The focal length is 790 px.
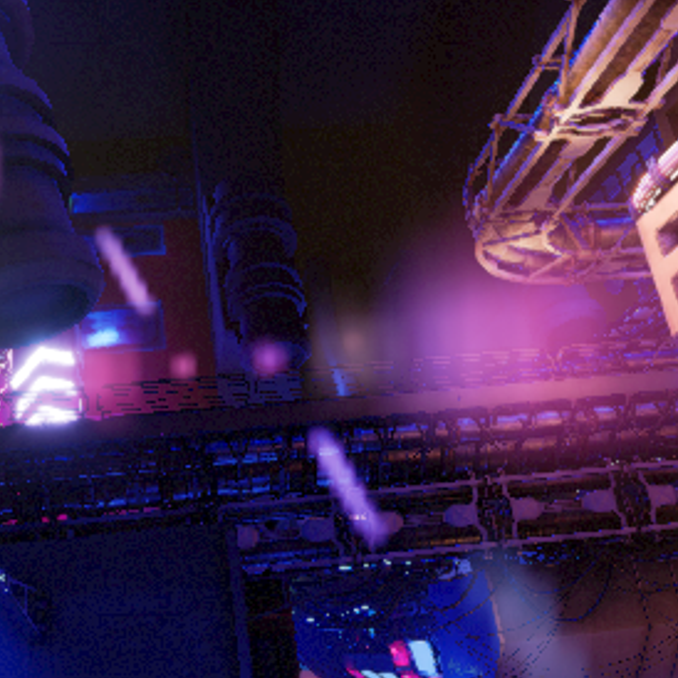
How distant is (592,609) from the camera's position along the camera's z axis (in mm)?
28589

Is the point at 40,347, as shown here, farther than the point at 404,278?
No

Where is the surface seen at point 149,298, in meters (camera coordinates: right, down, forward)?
(-19.03, -3.91, 76.13)

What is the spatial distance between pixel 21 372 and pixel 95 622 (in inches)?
2216

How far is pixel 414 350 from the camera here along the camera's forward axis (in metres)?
81.6

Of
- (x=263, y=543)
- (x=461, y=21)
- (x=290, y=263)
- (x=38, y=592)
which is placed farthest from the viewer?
(x=461, y=21)

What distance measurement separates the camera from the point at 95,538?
971cm

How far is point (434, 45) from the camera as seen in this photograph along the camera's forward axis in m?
83.1

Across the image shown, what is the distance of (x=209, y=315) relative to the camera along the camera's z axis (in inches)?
2997

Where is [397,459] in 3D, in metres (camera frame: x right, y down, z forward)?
(1.82, 4.30, 28.49)

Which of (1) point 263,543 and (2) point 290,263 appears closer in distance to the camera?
(1) point 263,543

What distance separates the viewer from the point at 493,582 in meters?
30.8

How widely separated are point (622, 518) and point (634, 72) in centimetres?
1544

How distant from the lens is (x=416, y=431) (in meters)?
27.9

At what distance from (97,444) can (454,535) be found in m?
12.7

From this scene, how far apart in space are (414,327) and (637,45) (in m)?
59.5

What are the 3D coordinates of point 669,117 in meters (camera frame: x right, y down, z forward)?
(9.86, -6.76, 26.53)

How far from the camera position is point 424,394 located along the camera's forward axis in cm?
2732

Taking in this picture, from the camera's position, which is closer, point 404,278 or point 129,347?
point 129,347

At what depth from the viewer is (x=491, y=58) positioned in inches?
3177

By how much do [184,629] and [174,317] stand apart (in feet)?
224

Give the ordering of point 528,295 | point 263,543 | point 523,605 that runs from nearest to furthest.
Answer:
point 263,543
point 523,605
point 528,295

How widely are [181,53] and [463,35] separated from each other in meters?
27.4
